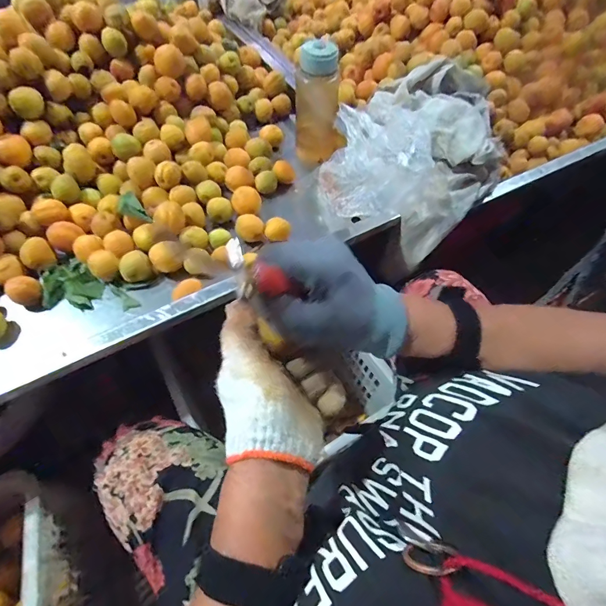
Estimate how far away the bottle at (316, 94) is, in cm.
69.3
